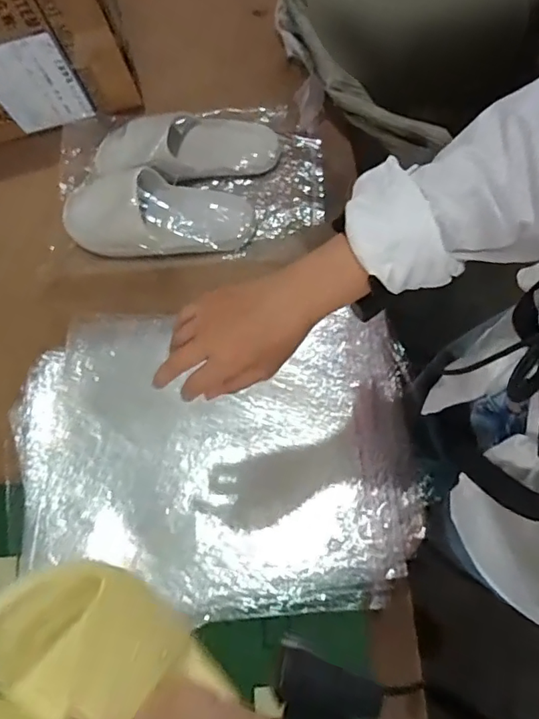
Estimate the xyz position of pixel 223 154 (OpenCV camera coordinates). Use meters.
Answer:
(-0.063, -0.295, 0.731)

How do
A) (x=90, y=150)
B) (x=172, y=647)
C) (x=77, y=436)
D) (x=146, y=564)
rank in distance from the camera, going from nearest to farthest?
(x=172, y=647)
(x=146, y=564)
(x=77, y=436)
(x=90, y=150)

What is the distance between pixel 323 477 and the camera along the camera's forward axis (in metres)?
0.629

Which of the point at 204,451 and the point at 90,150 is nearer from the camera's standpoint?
the point at 204,451

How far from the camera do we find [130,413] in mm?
674

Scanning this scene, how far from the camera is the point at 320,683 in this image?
35.0 centimetres

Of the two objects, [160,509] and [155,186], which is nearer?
[160,509]

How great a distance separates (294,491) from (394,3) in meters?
0.797

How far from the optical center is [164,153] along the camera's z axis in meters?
0.704

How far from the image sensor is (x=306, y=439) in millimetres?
648

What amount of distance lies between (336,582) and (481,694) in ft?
1.898

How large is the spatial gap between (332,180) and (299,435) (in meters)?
0.368

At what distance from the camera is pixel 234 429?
2.166ft

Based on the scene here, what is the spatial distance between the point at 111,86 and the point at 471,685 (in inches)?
44.83

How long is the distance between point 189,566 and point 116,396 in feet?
0.720

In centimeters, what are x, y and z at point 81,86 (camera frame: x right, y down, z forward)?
(-25.6, -38.1, 71.8)

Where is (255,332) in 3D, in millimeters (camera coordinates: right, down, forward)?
(-8, -23, 406)

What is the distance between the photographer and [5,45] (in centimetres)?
63.0

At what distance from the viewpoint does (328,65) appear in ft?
2.393

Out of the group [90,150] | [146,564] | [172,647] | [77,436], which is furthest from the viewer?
[90,150]

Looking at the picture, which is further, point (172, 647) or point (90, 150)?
point (90, 150)

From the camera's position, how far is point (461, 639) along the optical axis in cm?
98.6

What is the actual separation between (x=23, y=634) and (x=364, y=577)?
33.5 cm
